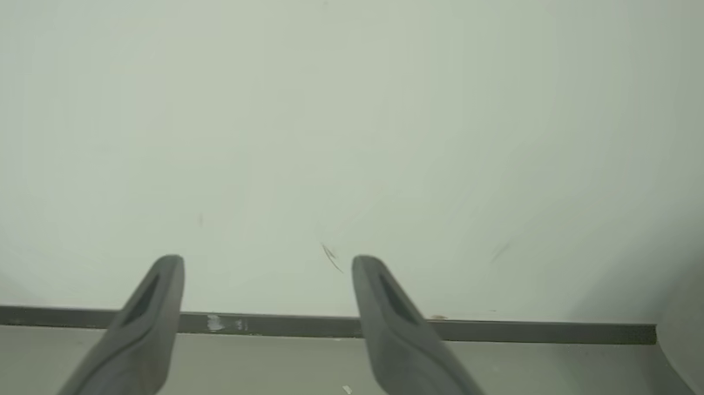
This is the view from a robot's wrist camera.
Do you think the spot at pixel (249, 251) or the spot at pixel (524, 22) is closer to the camera? Answer: spot at pixel (524, 22)
What's the z-distance of the spot at pixel (29, 70) from the camera in cm? Leave out the unit. Answer: 47.4
Tell me the distance from the camera to the spot at pixel (315, 343). (Unit: cm) Leave out the unit. Answer: 71.2
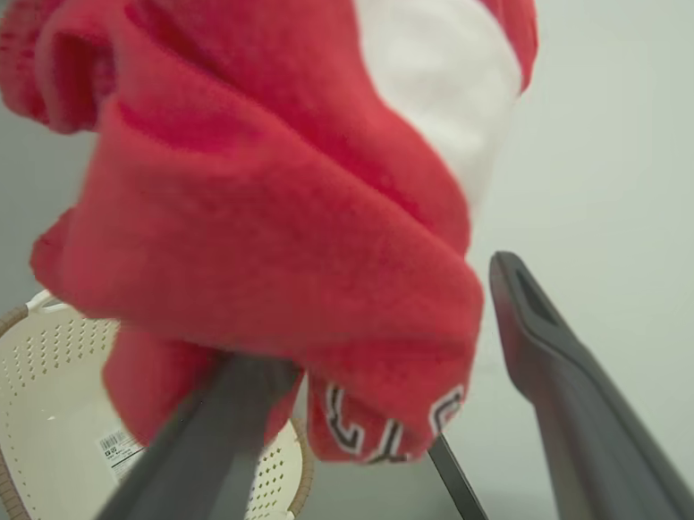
Do you think the spot at pixel (690, 222) or the spot at pixel (552, 54) is closer to the camera? Answer: spot at pixel (690, 222)
What's the z-distance of the spot at pixel (294, 58) from the camera in cm? Leave out the unit. Answer: 6.1
Tell me the distance from the camera to the spot at pixel (640, 378). (Unit: cm) Leave out the unit. Answer: 43.9
